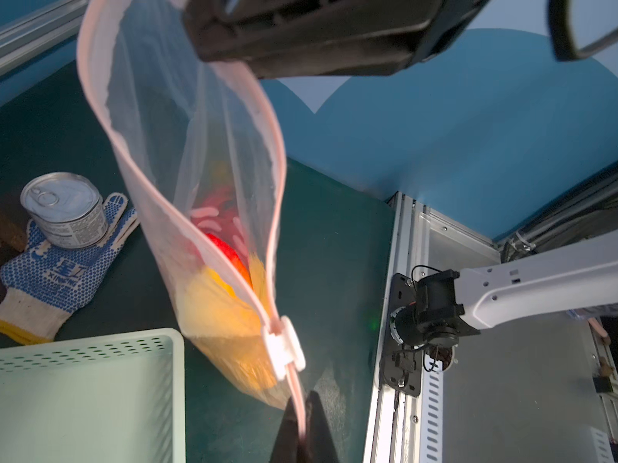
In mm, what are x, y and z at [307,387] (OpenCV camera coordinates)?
(-2, 214, 365)

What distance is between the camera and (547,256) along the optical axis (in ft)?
0.967

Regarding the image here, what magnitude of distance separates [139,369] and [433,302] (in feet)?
1.297

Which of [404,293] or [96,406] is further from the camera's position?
[404,293]

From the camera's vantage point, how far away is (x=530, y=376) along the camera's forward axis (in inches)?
20.00

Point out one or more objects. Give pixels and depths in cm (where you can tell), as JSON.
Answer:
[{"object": "mango", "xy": [235, 262]}, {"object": "white slider", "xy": [283, 346]}, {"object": "clear zip-top bag", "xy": [194, 160]}, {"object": "blue-dotted glove", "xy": [56, 276], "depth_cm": 31.8}, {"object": "tin can", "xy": [65, 208], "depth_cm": 30.5}, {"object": "pale green basket", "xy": [56, 381], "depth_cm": 27.7}]

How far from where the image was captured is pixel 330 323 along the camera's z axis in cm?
42.4

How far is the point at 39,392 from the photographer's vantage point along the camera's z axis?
0.879 ft

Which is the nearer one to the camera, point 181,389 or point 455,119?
point 181,389

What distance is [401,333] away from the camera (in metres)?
0.424

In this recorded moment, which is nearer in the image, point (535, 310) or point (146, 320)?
point (535, 310)

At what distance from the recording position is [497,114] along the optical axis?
468 millimetres

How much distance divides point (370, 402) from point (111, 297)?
0.399 m

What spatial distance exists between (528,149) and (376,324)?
0.409 m

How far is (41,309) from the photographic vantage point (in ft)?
0.975

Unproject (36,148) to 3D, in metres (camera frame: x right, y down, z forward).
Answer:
(-0.418, -0.119, 0.397)

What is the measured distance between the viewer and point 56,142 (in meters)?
0.413

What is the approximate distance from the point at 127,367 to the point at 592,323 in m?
0.969
